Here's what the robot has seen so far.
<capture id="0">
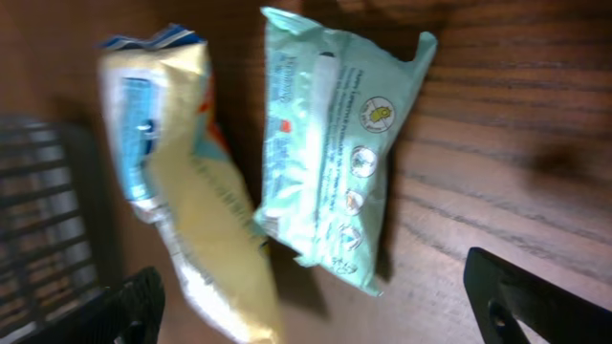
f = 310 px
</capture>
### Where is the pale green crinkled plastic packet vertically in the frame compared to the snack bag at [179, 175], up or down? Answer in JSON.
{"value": "up"}

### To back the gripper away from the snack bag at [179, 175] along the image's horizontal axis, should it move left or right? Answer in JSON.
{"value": "right"}

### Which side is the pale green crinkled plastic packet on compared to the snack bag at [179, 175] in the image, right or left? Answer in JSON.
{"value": "right"}

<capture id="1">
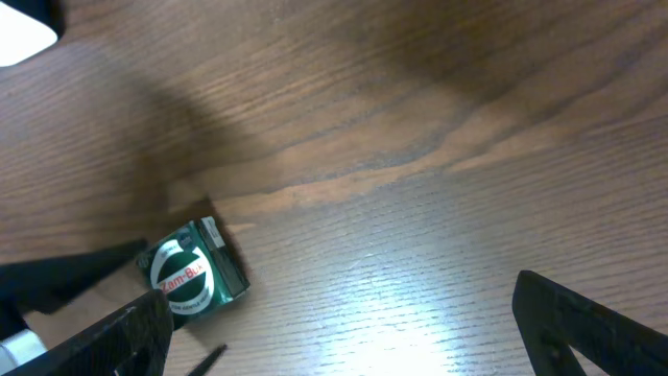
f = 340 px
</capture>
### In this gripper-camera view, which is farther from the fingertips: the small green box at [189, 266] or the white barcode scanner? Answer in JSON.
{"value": "white barcode scanner"}

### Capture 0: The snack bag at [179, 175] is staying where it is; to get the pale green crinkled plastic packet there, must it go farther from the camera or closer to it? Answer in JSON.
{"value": "farther"}

